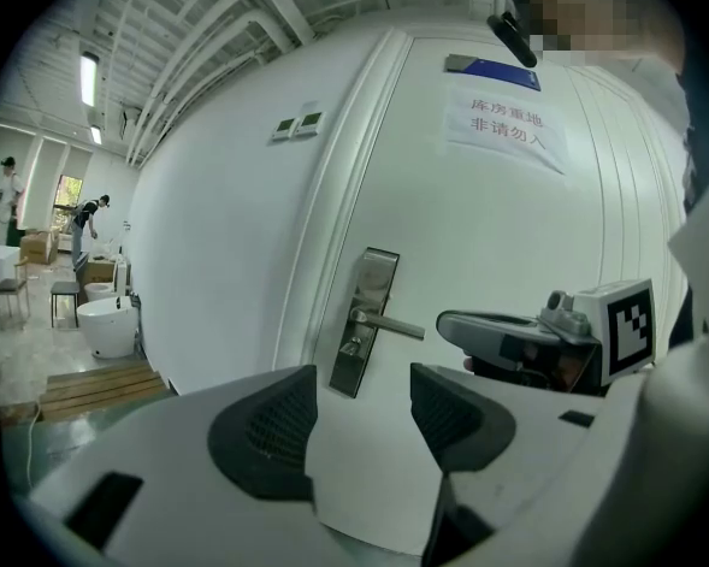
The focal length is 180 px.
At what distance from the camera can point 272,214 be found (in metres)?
0.474

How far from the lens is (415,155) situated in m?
0.336

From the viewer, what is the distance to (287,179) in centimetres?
46.0

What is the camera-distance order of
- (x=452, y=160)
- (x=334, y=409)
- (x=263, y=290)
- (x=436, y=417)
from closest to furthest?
(x=436, y=417), (x=452, y=160), (x=334, y=409), (x=263, y=290)

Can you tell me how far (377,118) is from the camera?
0.365 m

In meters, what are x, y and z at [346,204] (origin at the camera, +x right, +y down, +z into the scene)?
(-0.020, -0.179, 0.387)

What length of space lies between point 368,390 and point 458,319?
30.4 centimetres

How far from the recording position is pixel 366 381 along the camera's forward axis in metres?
0.364

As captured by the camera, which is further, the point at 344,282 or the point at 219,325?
the point at 219,325

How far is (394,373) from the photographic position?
1.132 feet

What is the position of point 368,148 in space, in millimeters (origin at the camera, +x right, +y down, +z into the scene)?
(32, -323, 373)

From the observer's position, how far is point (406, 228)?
1.130 feet

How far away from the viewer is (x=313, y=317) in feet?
1.335

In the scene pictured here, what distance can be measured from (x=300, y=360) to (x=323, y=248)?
10.69 inches

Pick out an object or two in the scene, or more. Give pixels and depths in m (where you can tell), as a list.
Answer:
- lever (391, 324): 0.308 m
- silver lock plate (365, 320): 0.348 m
- paper sign (504, 119)

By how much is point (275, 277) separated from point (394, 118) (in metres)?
0.513

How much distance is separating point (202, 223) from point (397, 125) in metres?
0.825

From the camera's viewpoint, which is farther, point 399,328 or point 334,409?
point 334,409
